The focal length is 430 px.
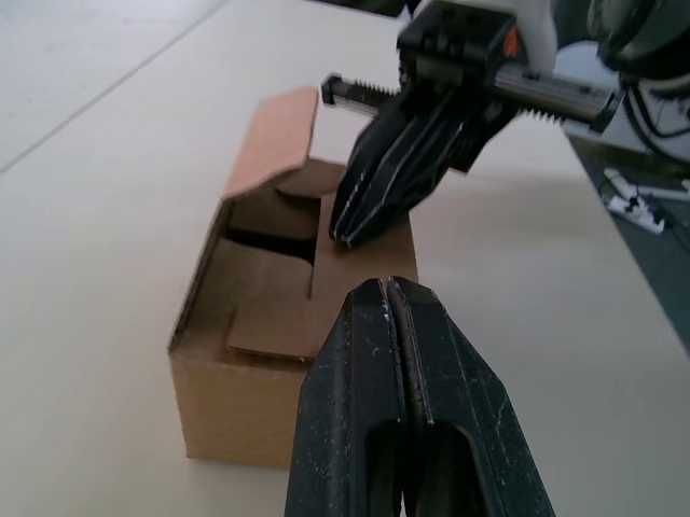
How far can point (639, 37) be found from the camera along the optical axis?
0.220 meters

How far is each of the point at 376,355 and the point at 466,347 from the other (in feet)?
0.048

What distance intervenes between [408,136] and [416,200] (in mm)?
22

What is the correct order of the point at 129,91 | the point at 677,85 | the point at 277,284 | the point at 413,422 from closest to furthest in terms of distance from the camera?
the point at 413,422 → the point at 277,284 → the point at 677,85 → the point at 129,91

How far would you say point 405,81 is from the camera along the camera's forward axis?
0.160 metres

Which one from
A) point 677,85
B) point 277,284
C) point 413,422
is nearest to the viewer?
point 413,422

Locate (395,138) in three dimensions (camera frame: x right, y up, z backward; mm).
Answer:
(18, 40, -146)

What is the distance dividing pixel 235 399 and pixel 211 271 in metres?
0.037

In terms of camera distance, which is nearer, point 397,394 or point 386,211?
point 397,394

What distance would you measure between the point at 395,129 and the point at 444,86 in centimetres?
2.5

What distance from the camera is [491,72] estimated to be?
0.144m

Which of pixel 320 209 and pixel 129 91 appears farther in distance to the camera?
pixel 129 91

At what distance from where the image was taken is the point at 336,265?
128mm

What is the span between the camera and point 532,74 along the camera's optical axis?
14.2 cm

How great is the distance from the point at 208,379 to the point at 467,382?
0.072 metres

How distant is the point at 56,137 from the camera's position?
0.905ft

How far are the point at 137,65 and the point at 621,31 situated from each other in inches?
14.23

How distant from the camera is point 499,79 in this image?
14.5 centimetres

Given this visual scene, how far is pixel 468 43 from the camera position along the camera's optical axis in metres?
0.144

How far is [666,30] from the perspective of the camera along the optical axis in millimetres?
215

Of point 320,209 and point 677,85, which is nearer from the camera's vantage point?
point 320,209

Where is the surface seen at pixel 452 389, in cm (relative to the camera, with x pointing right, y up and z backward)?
(1.5, -1.9, -6.0)

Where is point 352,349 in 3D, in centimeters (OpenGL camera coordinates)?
(0.1, -1.5, -6.6)
